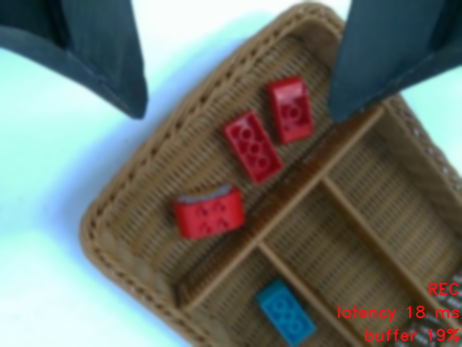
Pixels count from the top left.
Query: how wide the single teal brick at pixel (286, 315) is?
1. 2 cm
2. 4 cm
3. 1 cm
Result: 2
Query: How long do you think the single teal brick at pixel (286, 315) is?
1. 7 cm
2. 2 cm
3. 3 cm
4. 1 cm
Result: 1
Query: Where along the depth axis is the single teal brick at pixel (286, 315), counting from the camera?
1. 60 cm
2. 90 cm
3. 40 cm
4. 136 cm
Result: 3
